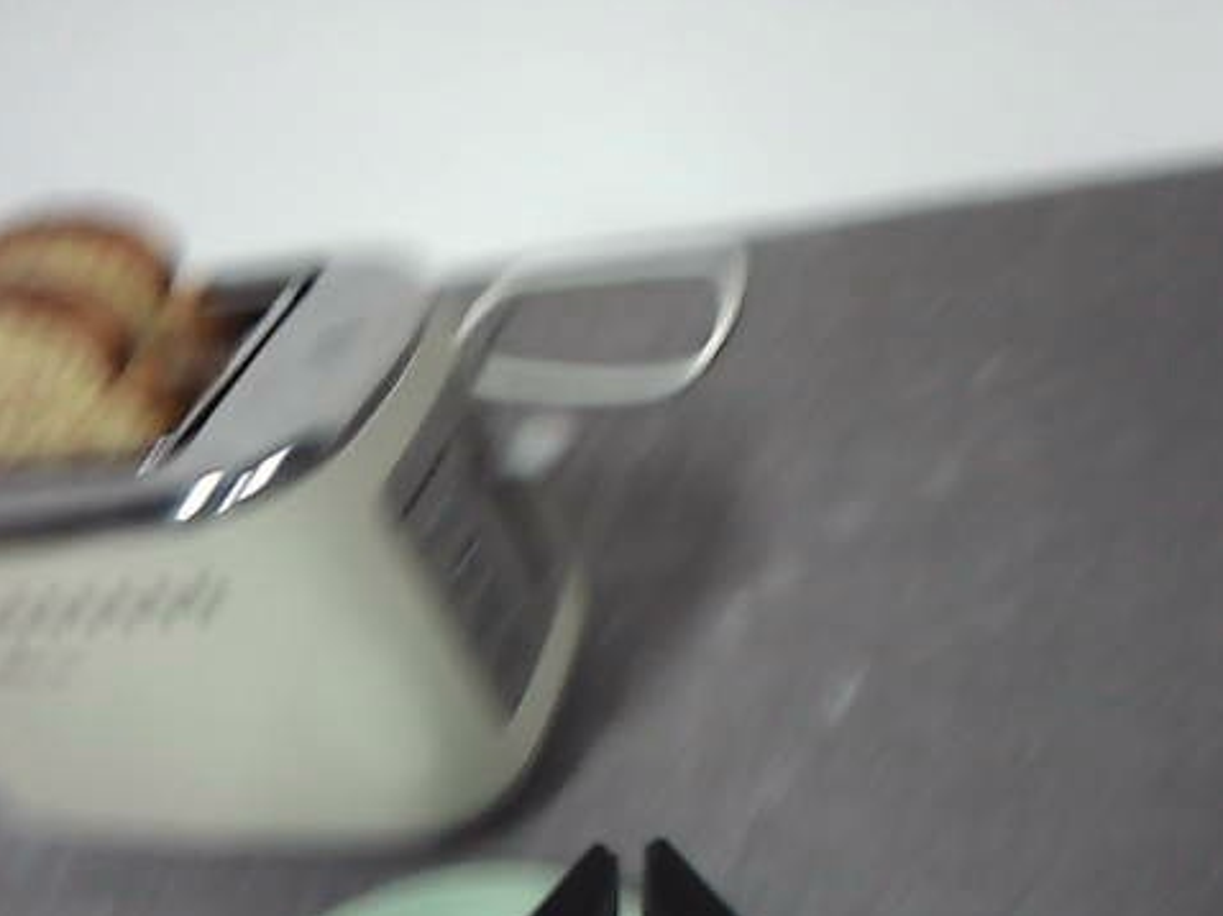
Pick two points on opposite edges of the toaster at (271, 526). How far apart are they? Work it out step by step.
True size ≈ 20.4 cm
Edges: (263, 270), (281, 841)
Size in pixels = √((281 − 263)² + (841 − 270)²) = 571 px
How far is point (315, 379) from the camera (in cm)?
33.4
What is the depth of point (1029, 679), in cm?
41.3
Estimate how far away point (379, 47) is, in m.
0.72
